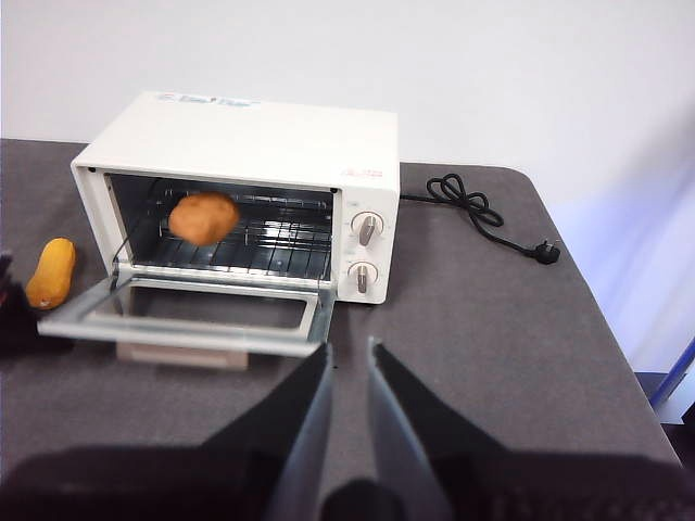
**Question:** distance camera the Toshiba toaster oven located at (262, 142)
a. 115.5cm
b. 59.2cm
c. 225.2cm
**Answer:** b

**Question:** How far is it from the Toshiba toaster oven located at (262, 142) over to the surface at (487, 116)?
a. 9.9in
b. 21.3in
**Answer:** b

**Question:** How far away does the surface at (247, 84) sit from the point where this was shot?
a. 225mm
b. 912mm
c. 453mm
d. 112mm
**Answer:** b

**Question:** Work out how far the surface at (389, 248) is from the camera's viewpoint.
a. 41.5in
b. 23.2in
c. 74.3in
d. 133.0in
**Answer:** b

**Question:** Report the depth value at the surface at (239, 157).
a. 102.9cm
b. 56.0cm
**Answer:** b

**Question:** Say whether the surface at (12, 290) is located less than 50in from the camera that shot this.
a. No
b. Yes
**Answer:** b

